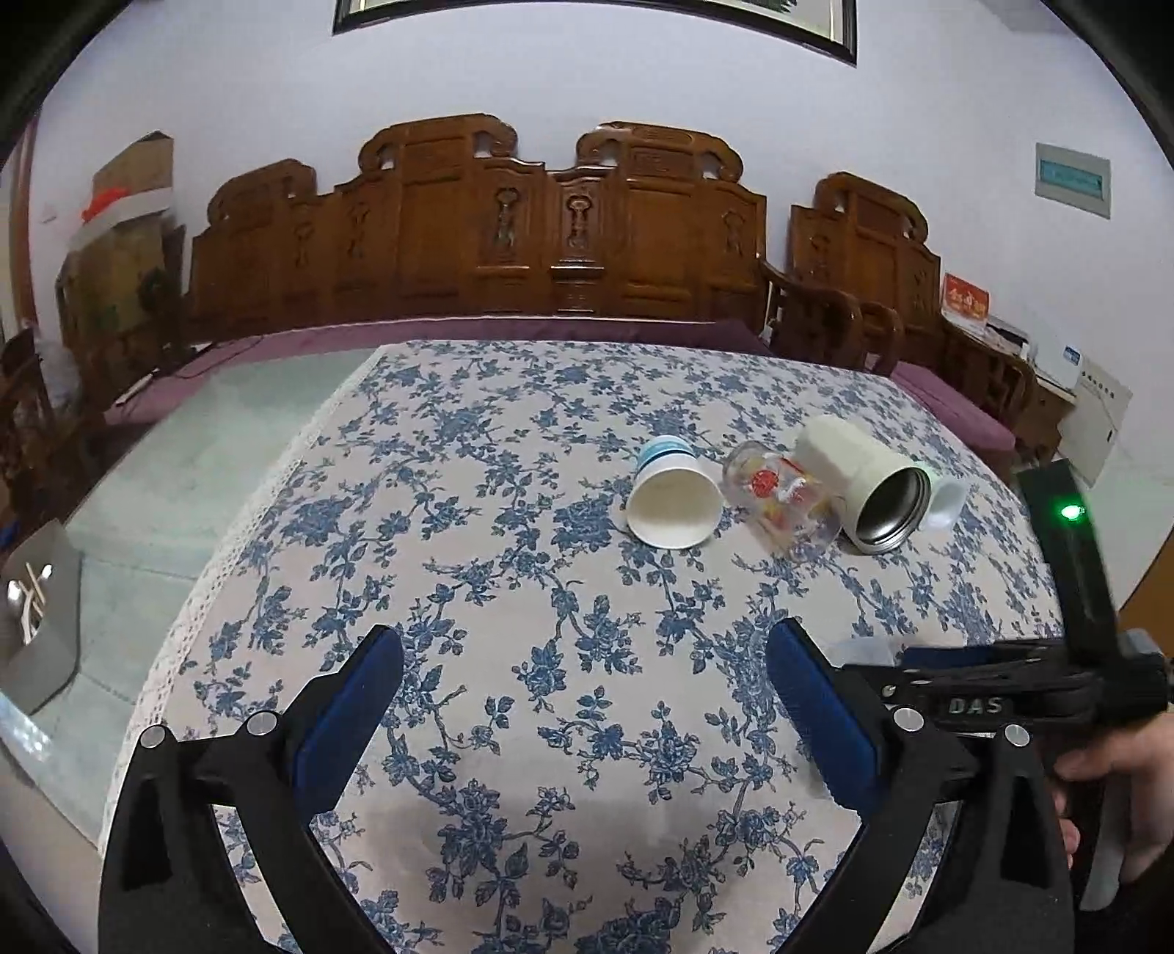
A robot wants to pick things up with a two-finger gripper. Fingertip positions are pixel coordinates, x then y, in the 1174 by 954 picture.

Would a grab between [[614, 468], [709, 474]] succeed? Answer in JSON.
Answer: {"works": true}

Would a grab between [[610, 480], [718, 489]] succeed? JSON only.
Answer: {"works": true}

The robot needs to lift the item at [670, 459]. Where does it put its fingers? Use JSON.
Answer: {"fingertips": [[613, 480], [706, 466]]}

